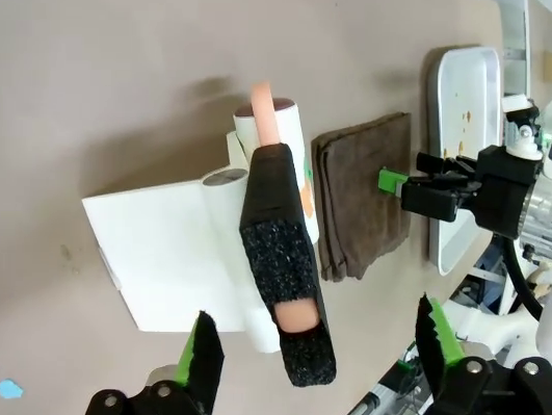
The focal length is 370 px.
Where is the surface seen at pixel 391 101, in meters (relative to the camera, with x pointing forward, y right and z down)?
(0.417, 0.134, -0.126)

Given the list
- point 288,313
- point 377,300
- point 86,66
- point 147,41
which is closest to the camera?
point 288,313

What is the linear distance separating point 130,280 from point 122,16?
6.59 inches

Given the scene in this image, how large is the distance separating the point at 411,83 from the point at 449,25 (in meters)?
0.167

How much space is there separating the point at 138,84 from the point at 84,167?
0.061 meters

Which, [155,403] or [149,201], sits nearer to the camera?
[155,403]

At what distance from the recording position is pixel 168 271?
21.9 centimetres

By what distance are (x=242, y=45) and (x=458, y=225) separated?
0.576m

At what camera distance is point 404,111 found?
443 millimetres

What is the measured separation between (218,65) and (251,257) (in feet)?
0.602

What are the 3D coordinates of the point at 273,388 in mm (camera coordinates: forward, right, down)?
(375, -5, 196)

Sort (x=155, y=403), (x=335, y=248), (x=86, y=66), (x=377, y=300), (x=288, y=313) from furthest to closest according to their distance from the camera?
1. (x=377, y=300)
2. (x=335, y=248)
3. (x=86, y=66)
4. (x=288, y=313)
5. (x=155, y=403)

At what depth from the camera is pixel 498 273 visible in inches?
78.98

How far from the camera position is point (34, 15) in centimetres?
16.2

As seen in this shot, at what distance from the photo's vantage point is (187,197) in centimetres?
19.4

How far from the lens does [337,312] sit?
426mm

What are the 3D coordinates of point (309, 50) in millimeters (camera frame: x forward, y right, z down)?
(312, 28, -139)

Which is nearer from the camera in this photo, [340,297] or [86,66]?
[86,66]

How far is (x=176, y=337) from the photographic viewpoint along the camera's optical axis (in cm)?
27.7

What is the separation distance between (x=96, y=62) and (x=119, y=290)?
0.148 meters

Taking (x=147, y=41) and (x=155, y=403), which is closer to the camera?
(x=155, y=403)

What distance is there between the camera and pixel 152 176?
24.0 cm

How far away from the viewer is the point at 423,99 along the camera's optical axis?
0.470 m
